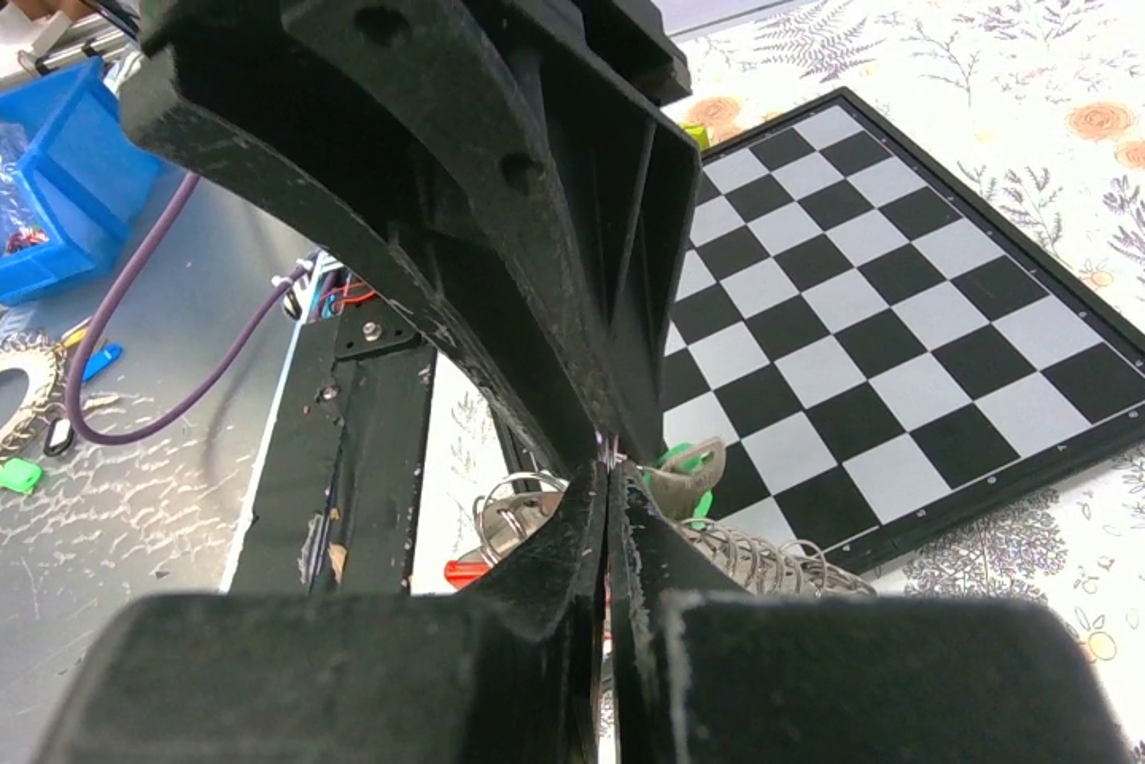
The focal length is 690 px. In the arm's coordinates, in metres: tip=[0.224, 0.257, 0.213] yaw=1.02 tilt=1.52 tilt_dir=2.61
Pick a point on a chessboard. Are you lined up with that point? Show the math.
Chessboard: pixel (912, 374)
Where the gripper would land, going straight down: (738, 695)
Gap right in the image ≈ 0.107 m
Gap up in the image ≈ 0.143 m
Image right, in the arm's axes = (cos(yaw), sin(yaw)) = (cos(1.02), sin(1.02)) = (0.523, 0.852)
Image up, in the arm's axes = (-sin(yaw), cos(yaw)) = (-0.852, 0.523)
Move = gap right × image right + gap up × image up = 0.107 × (0.523, 0.852) + 0.143 × (-0.852, 0.523) = (-0.066, 0.166) m
New position = tip + move = (0.224, 0.257) + (-0.066, 0.166) = (0.158, 0.423) m
Length of the move = √((-0.066)² + 0.166²) = 0.179 m
Lined up (within 0.02 m)? 0.179 ≥ 0.02, so no
